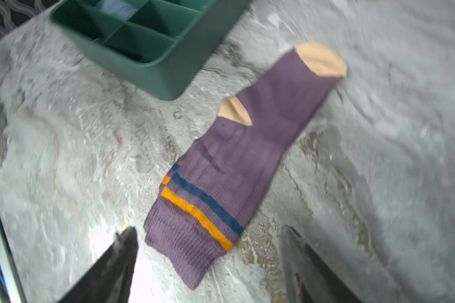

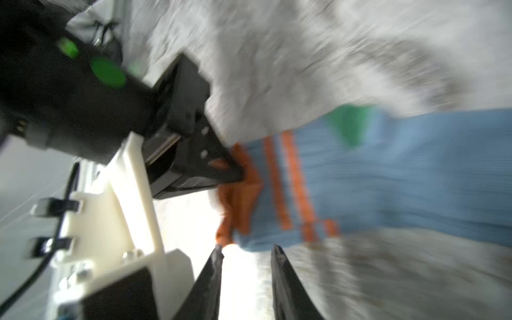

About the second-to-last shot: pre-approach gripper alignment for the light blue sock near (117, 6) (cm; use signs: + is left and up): [15.1, 9.0]
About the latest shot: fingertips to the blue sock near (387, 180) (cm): 14.4
